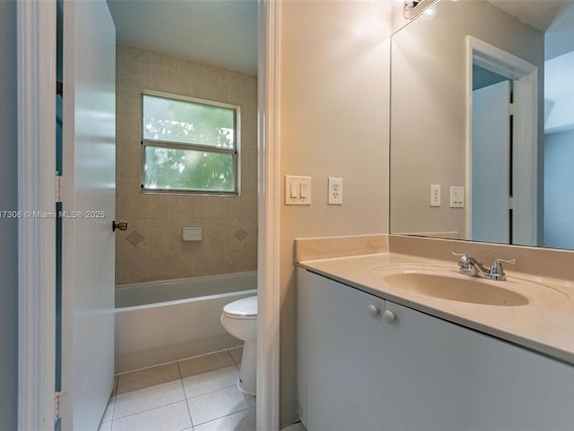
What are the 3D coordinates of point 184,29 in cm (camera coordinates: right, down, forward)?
(-80, -145, 212)

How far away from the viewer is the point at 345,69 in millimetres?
1227

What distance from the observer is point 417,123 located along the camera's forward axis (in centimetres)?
138

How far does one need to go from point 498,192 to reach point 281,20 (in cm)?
115

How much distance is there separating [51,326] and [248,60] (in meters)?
2.50

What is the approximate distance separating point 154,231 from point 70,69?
171 centimetres

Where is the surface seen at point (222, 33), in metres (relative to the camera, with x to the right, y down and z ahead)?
(-0.51, -1.45, 2.16)

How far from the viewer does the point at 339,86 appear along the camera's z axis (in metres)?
1.21

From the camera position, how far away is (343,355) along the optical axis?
0.88 meters

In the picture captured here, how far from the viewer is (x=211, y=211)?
267 centimetres

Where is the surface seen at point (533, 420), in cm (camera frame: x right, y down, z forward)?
(42, 35, 44)

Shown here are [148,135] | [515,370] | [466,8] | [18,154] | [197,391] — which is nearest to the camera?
[515,370]

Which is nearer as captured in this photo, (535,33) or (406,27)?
(535,33)

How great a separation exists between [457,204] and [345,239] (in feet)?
1.88

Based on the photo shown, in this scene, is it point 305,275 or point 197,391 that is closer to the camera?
point 305,275

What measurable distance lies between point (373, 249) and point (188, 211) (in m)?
1.87

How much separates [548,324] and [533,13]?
1.21m

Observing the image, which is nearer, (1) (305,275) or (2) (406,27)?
(1) (305,275)

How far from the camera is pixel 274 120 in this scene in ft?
3.46

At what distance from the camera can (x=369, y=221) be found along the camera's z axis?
1.30m

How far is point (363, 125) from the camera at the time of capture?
1.29 metres

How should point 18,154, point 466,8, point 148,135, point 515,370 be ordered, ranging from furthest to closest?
point 148,135 > point 466,8 > point 18,154 > point 515,370

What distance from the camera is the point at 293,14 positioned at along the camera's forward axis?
1.10m
